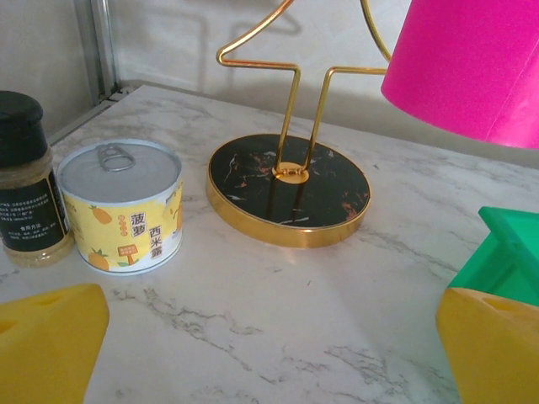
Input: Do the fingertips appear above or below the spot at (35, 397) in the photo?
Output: In the photo, the fingertips are above the spot at (35, 397).
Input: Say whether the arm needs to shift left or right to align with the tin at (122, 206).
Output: Confirmed: left.
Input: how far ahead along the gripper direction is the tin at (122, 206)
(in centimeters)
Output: 9.2 centimeters forward.
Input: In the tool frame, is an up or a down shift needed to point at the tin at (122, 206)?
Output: Move the gripper down.
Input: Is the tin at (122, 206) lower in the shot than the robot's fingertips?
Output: No.
